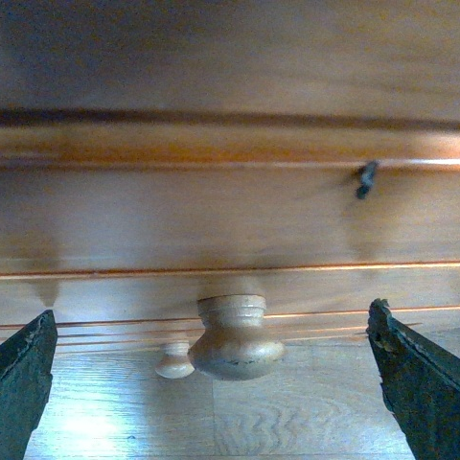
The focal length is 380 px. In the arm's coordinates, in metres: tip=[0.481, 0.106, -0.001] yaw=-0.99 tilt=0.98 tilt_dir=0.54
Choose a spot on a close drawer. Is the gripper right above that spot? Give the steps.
Close drawer: at (156, 220)
Going straight down, the gripper lands at: (205, 320)
Gap right in the picture ≈ -0.014 m
Gap up in the picture ≈ 0.004 m
Picture right, in the arm's axes = (cos(yaw), sin(yaw)) = (cos(-0.99), sin(-0.99)) = (0.549, -0.836)
Picture up, in the arm's axes = (-sin(yaw), cos(yaw)) = (0.836, 0.549)
Move = gap right × picture right + gap up × picture up = -0.014 × (0.549, -0.836) + 0.004 × (0.836, 0.549) = (-0.004, 0.014) m
New position = tip + move = (0.481, 0.106) + (-0.004, 0.014) = (0.477, 0.120) m
Distance to move = √((-0.004)² + 0.014²) = 0.015 m
Lined up (within 0.02 m)? 0.015 < 0.02, so yes
